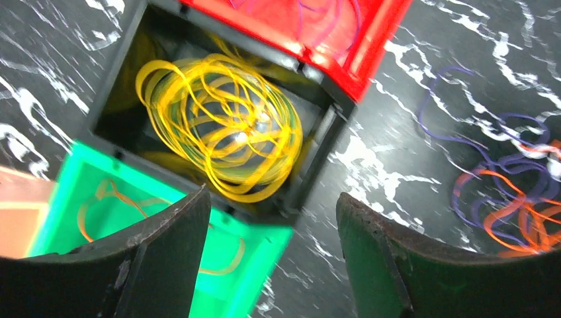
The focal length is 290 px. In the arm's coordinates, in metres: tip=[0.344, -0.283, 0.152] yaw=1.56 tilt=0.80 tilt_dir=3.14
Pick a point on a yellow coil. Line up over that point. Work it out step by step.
Yellow coil: at (188, 99)
Spot straight below the gripper: (272, 171)
Error right in the picture: about -0.079 m
Error up in the picture: about 0.065 m
Picture right, in the arm's axes = (cos(yaw), sin(yaw)) = (cos(1.56), sin(1.56)) = (0.011, 1.000)
Picture up, in the arm's axes = (-sin(yaw), cos(yaw)) = (-1.000, 0.011)
Move = error right * picture right + error up * picture up = -0.079 * (0.011, 1.000) + 0.065 * (-1.000, 0.011) = (-0.066, -0.078) m
New position = tip + move = (0.344, -0.283) + (-0.066, -0.078) = (0.278, -0.361) m
Length of the move = sqrt((-0.066)^2 + (-0.078)^2) = 0.102 m
Lined up before moving (within 0.02 m)? 0.102 >= 0.02, so no
